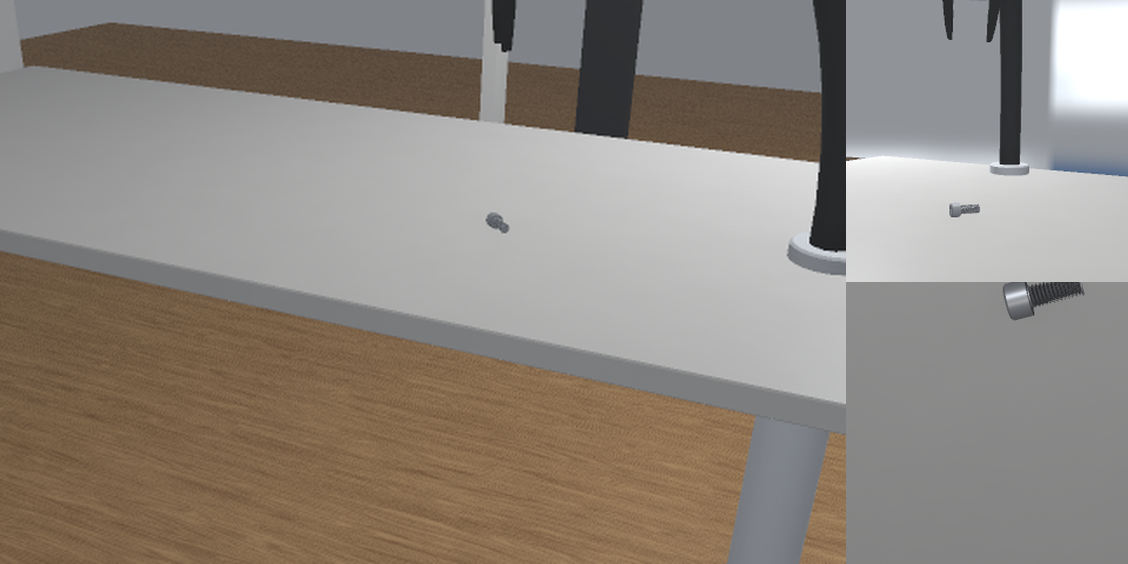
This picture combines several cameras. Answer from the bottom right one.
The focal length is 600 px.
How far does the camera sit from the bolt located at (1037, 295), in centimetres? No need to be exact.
29 centimetres.
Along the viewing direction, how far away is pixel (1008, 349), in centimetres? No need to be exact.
32 centimetres.
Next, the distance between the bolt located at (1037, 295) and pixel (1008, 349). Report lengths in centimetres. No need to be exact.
4 centimetres.
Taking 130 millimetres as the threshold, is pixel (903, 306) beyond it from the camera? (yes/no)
Yes.
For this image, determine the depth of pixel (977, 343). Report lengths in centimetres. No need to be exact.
32 centimetres.
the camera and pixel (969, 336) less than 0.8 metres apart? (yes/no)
Yes.
